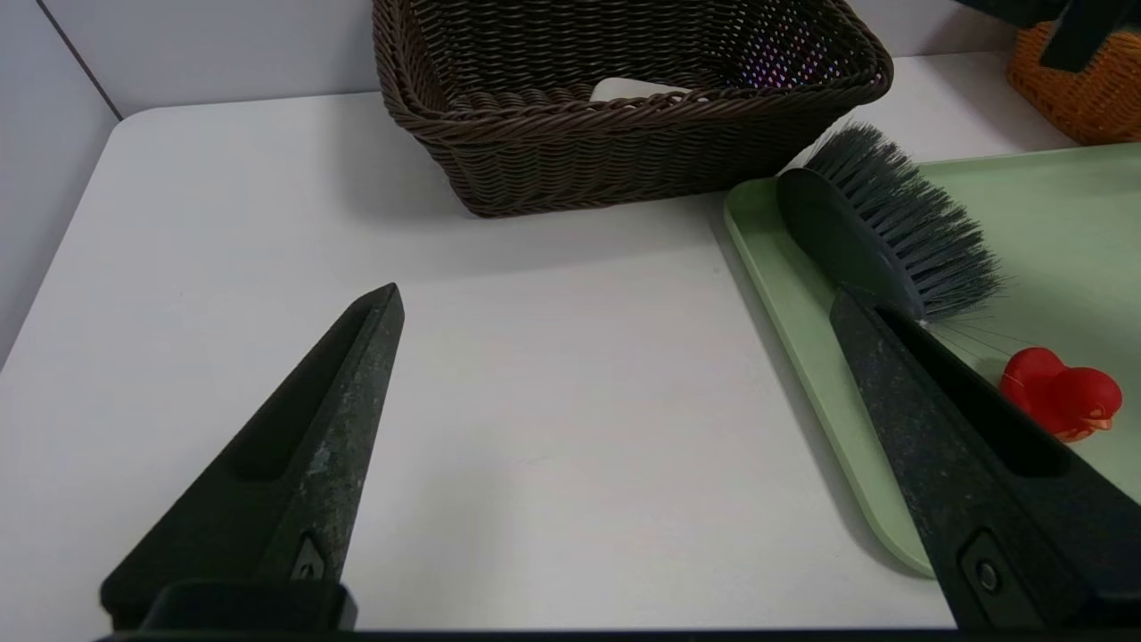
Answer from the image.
For the brush, the width is 84 millimetres.
In camera coordinates, the green tray has a depth of 407 millimetres.
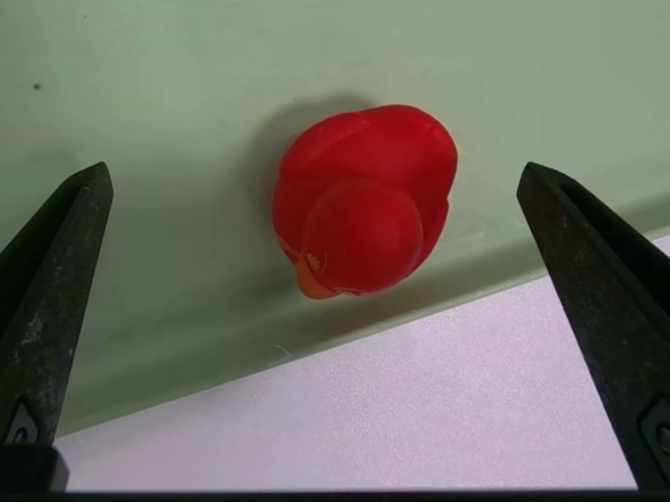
For the red toy, the width is 46 millimetres.
In camera coordinates, the red toy has a depth of 129 millimetres.
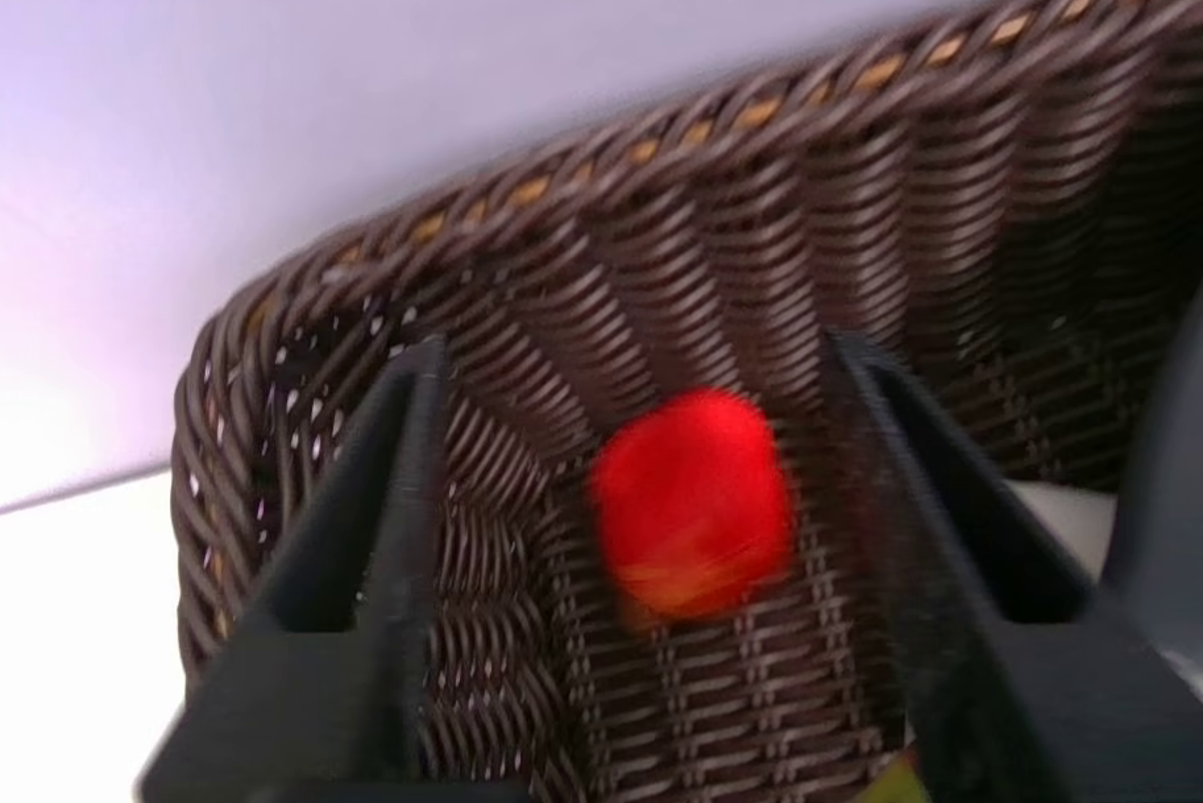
In camera coordinates, the basket has a depth of 159 millimetres.
